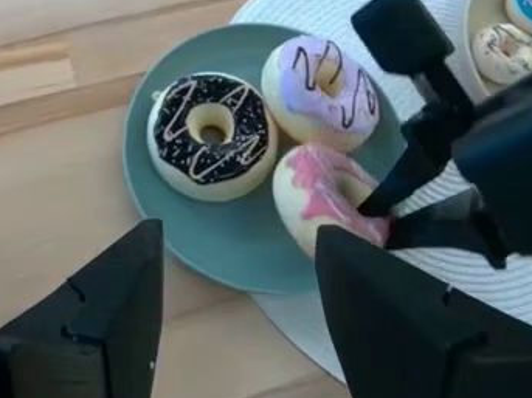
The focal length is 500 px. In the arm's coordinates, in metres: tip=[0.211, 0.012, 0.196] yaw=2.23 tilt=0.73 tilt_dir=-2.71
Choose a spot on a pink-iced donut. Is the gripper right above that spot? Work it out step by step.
Pink-iced donut: pixel (321, 192)
Spot straight below the gripper: (152, 306)
Offset right in the image ≈ 0.077 m
Offset up in the image ≈ 0.053 m
Image right, in the arm's axes = (cos(yaw), sin(yaw)) = (cos(2.23), sin(2.23)) = (-0.612, 0.790)
Image up, in the arm's axes = (-sin(yaw), cos(yaw)) = (-0.790, -0.612)
Move = offset right * image right + offset up * image up = 0.077 * (-0.612, 0.790) + 0.053 * (-0.790, -0.612) = (-0.089, 0.028) m
New position = tip + move = (0.211, 0.012) + (-0.089, 0.028) = (0.122, 0.040) m
Distance to move = sqrt((-0.089)^2 + 0.028^2) = 0.093 m
Lined up (within 0.02 m)? 0.093 >= 0.02, so no
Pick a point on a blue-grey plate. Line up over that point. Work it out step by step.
Blue-grey plate: pixel (168, 205)
Spot straight below the gripper: (152, 306)
Offset right in the image ≈ 0.007 m
Offset up in the image ≈ 0.061 m
Image right, in the arm's axes = (cos(yaw), sin(yaw)) = (cos(2.23), sin(2.23)) = (-0.612, 0.790)
Image up, in the arm's axes = (-sin(yaw), cos(yaw)) = (-0.790, -0.612)
Move = offset right * image right + offset up * image up = 0.007 * (-0.612, 0.790) + 0.061 * (-0.790, -0.612) = (-0.052, -0.032) m
New position = tip + move = (0.211, 0.012) + (-0.052, -0.032) = (0.159, -0.020) m
Distance to move = sqrt((-0.052)^2 + (-0.032)^2) = 0.061 m
Lined up before moving (within 0.02 m)? 0.061 >= 0.02, so no
